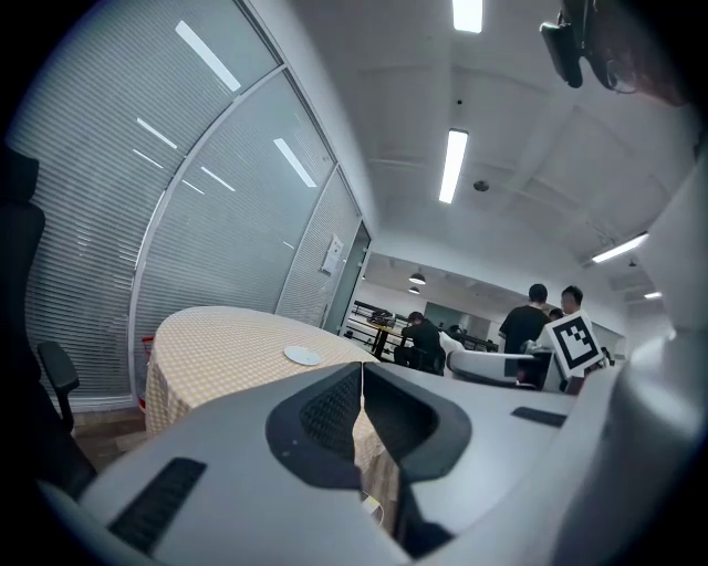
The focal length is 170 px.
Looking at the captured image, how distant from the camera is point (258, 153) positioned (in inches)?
32.26

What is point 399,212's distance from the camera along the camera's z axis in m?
3.518

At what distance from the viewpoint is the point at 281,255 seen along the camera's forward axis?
1328mm

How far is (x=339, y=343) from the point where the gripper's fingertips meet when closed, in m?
0.928

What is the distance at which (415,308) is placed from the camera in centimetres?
455.4

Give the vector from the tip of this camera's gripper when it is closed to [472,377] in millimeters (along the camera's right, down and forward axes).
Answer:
(114, 47, 30)

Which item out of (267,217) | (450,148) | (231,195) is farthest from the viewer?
(450,148)

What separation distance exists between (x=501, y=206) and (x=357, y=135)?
9.914ft

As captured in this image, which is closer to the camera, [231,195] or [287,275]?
[231,195]

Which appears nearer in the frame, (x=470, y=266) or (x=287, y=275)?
(x=287, y=275)

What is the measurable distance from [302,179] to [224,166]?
69.2 cm

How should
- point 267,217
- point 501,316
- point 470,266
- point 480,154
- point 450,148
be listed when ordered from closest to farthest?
1. point 267,217
2. point 450,148
3. point 480,154
4. point 470,266
5. point 501,316

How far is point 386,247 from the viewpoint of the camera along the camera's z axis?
11.303 feet

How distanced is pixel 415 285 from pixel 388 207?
2.258 meters

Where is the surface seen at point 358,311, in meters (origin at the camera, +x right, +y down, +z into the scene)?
(0.065, 0.702, 3.933)

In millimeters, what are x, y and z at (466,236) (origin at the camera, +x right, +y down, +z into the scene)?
(2273, -949, 3033)

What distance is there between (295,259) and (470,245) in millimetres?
3286

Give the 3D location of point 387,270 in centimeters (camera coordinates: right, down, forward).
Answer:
(90.2, -33.1, 473.0)

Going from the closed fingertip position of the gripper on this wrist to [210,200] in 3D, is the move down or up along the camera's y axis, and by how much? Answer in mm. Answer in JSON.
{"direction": "up", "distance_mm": 494}

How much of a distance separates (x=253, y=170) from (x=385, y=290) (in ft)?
14.412

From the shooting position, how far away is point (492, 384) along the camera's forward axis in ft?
0.412

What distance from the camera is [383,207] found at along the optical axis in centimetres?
346.4

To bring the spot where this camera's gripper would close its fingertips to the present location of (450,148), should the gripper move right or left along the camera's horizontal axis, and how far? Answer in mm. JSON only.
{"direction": "right", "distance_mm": 1001}

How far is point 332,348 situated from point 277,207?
1072mm

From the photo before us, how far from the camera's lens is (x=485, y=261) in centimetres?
284.8

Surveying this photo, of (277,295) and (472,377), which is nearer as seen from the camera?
(472,377)

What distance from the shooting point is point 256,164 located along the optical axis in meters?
0.842
